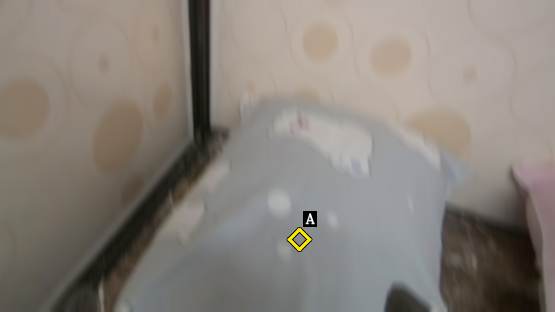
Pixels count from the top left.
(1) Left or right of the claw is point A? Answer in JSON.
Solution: {"value": "right"}
